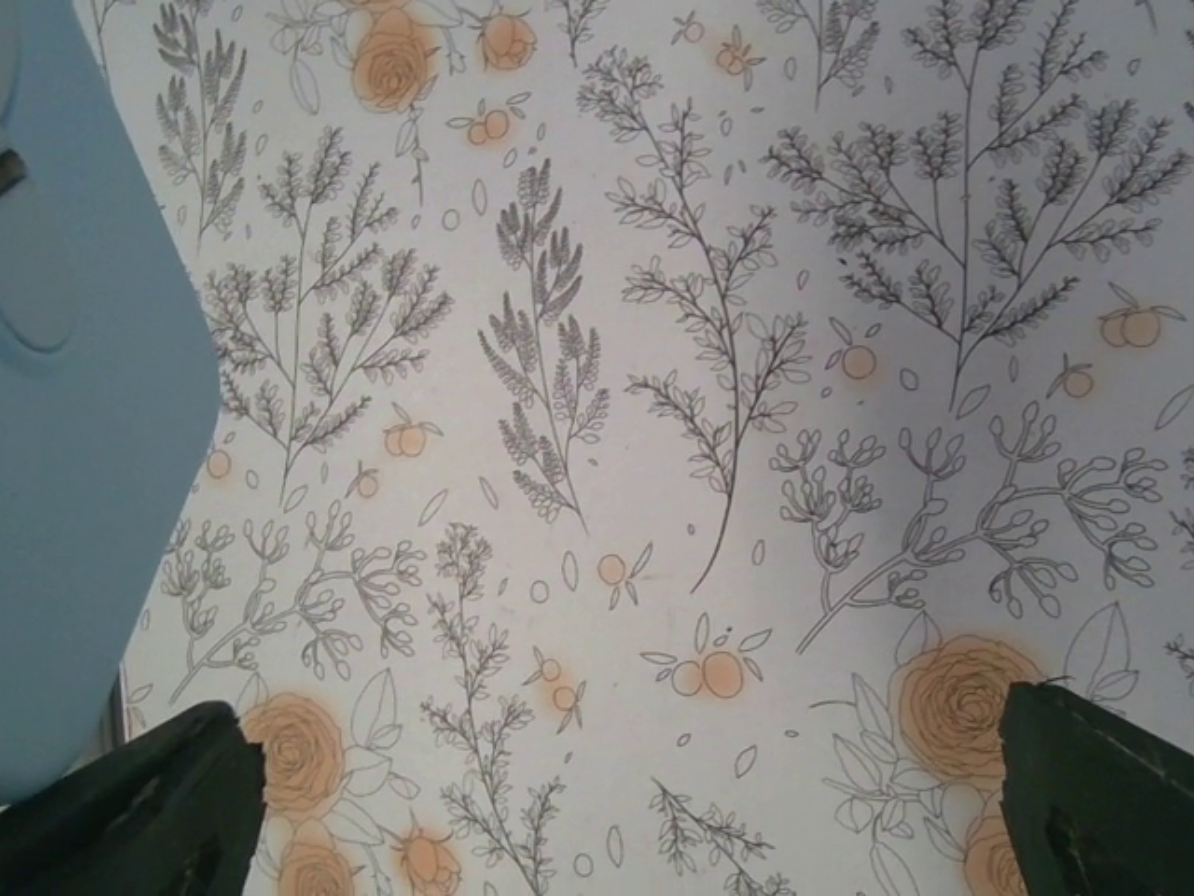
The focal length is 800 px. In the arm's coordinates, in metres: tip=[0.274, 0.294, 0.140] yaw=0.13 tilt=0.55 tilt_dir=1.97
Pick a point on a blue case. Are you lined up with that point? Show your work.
Blue case: pixel (23, 372)
Where the gripper would land: (718, 616)
Error right in the picture ≈ -0.048 m
Error up in the picture ≈ 0.041 m
Picture right, in the arm's axes = (cos(yaw), sin(yaw)) = (cos(0.13), sin(0.13)) = (0.992, 0.130)
Picture up, in the arm's axes = (-sin(yaw), cos(yaw)) = (-0.130, 0.992)
Move = error right · picture right + error up · picture up = -0.048 · (0.992, 0.130) + 0.041 · (-0.130, 0.992) = (-0.053, 0.034) m
Target = tip + move = (0.274, 0.294) + (-0.053, 0.034) = (0.221, 0.328) m
Length of the move = √((-0.053)² + 0.034²) = 0.063 m
Lined up (within 0.02 m)? 0.063 ≥ 0.02, so no
